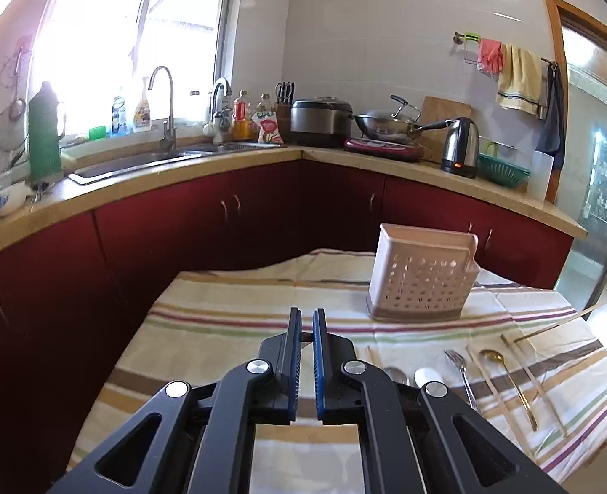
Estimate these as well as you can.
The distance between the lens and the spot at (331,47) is 127.3 centimeters.
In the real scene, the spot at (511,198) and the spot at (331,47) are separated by 137.1 centimeters, point to point.
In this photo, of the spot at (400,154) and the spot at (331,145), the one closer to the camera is the spot at (400,154).
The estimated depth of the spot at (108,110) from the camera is 74.9 centimeters.
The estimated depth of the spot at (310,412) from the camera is 25.8 centimeters.
